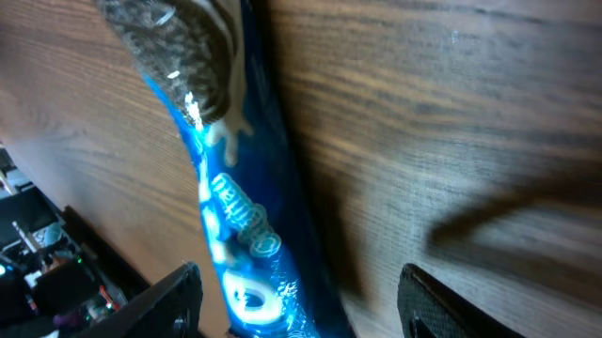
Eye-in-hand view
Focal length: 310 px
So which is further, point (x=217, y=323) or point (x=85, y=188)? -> point (x=85, y=188)
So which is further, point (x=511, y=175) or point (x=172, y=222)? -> point (x=172, y=222)
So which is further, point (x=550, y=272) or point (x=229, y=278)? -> point (x=229, y=278)
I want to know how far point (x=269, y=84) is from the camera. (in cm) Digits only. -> 10
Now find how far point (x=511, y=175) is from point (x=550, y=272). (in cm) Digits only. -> 3
